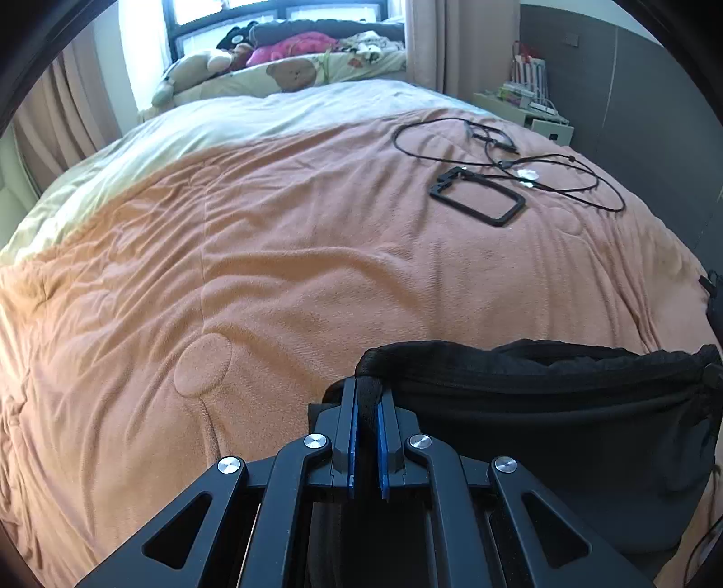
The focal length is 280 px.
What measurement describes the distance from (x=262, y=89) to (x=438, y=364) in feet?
3.87

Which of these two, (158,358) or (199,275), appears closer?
(158,358)

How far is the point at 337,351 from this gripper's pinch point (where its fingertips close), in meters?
0.05

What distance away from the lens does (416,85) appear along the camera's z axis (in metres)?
0.88

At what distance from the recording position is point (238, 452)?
0.14 metres

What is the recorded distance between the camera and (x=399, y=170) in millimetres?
318

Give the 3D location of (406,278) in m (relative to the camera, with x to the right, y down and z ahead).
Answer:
(0.033, -0.026, 0.204)

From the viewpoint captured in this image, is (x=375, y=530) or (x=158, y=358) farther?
(x=158, y=358)

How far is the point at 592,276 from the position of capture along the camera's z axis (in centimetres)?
20.5

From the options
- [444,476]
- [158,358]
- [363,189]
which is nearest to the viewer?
[444,476]

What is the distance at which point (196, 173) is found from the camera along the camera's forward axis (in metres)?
0.36

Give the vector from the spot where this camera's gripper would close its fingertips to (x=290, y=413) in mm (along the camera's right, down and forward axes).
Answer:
(-43, 26, 28)

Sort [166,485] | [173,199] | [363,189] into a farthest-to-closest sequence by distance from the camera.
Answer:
1. [173,199]
2. [363,189]
3. [166,485]

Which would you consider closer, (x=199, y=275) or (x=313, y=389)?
(x=313, y=389)

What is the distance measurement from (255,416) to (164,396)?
0.258 ft

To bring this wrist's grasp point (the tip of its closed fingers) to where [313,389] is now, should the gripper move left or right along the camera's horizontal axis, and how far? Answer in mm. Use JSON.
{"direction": "left", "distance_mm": 30}

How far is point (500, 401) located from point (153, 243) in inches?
15.55

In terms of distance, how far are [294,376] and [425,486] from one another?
0.12 metres

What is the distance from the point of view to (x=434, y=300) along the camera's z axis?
197 millimetres

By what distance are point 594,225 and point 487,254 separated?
0.593 feet

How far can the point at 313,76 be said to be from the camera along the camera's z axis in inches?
32.20

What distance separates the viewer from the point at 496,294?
0.654ft

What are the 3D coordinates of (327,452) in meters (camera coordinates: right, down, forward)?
(-0.010, 0.040, 0.074)

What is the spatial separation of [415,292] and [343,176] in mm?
199

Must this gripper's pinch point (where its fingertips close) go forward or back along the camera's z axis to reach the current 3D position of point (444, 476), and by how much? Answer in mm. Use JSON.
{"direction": "back", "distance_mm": 70}

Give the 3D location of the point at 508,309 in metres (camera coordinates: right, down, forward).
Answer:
(0.112, -0.004, 0.193)

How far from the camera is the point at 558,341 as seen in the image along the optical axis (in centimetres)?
16.6
